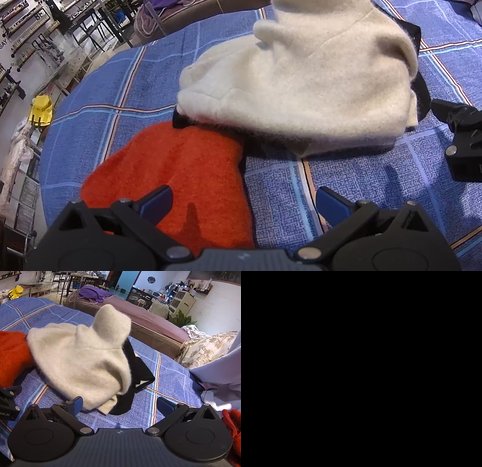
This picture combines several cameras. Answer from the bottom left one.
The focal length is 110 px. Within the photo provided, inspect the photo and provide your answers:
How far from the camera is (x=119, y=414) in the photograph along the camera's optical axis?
0.288m

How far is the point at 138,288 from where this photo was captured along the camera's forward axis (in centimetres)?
380.9

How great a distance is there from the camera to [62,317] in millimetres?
468

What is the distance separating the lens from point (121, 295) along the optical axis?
4047 millimetres

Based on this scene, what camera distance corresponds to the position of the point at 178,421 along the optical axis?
0.225ft

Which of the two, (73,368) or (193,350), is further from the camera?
(193,350)

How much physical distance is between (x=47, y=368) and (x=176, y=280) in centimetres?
477.8

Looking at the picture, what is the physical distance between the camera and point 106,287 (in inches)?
128.29

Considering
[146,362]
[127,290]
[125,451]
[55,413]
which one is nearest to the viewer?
[125,451]

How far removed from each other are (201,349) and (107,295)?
111.6 centimetres

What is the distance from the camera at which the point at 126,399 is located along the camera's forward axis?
0.991ft

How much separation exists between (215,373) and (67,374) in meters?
0.571

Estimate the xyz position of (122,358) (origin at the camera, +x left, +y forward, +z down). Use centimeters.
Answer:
(-0.3, 25.5, -2.4)

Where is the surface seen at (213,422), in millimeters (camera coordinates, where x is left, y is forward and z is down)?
(-60, 50, 34)

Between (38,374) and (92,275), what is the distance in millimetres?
3591

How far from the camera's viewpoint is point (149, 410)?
340mm

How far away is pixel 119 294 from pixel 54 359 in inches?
191.59

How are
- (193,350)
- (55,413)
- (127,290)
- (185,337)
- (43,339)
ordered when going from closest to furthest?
1. (55,413)
2. (43,339)
3. (193,350)
4. (185,337)
5. (127,290)

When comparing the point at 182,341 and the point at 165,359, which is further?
the point at 182,341

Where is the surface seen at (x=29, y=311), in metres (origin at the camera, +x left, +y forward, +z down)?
(0.408, 0.352, -0.260)

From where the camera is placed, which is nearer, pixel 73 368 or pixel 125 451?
pixel 125 451

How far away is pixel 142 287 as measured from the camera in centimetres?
385.4

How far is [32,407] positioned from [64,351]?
9.05 inches
